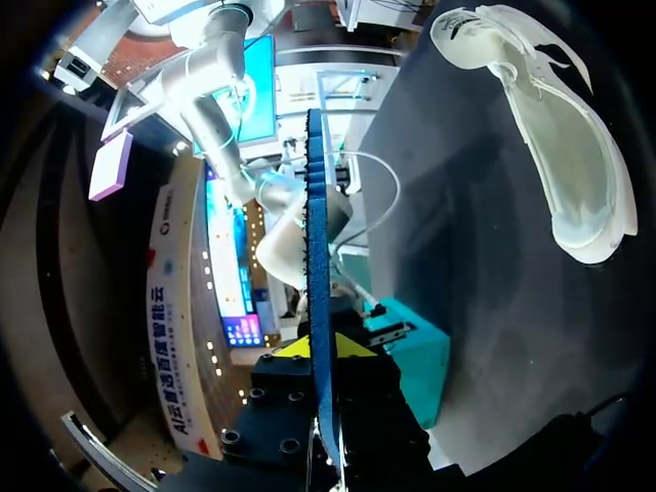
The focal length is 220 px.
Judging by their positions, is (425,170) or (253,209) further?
(253,209)

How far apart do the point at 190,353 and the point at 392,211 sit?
231.05 inches

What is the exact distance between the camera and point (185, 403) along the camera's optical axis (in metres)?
4.039

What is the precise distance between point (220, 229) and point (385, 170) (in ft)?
19.979

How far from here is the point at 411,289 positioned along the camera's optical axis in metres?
0.572

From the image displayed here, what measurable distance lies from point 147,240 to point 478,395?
6.146m

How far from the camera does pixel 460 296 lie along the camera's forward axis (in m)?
0.344

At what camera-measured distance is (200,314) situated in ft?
16.836

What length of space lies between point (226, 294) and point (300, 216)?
6498 mm

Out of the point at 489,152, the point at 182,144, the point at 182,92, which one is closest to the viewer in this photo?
the point at 489,152

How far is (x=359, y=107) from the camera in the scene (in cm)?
289.7

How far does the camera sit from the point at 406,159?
0.500m

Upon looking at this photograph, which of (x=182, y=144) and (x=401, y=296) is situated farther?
(x=182, y=144)

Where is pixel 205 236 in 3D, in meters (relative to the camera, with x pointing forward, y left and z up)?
(5.640, 3.522, 0.437)

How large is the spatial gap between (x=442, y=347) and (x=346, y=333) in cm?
30.7

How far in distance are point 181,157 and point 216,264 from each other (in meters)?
3.270

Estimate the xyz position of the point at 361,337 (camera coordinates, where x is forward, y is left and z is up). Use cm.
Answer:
(19.0, -3.3, -8.1)

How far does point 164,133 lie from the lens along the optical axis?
3043 millimetres

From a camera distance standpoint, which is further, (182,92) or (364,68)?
(364,68)

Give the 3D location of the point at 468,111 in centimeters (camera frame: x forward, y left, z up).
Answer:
(23.2, -22.4, 22.0)

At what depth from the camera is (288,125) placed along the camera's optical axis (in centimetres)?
330.2

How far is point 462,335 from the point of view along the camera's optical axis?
0.330m

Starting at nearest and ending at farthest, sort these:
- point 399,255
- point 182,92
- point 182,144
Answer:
point 182,92 < point 399,255 < point 182,144
